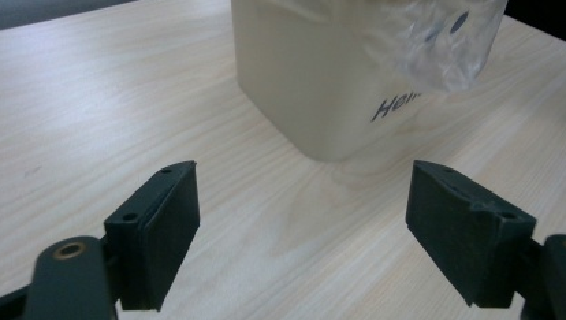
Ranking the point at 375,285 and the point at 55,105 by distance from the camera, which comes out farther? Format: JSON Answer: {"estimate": "point at 55,105"}
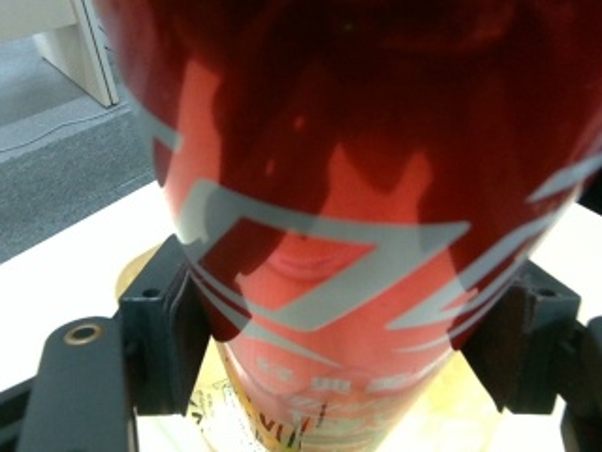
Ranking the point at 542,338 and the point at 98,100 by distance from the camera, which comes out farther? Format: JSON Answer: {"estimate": "point at 98,100"}
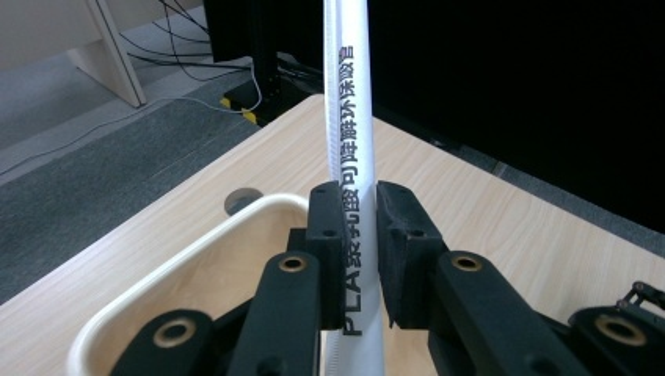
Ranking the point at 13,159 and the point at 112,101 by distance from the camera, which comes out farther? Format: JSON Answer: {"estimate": "point at 112,101"}
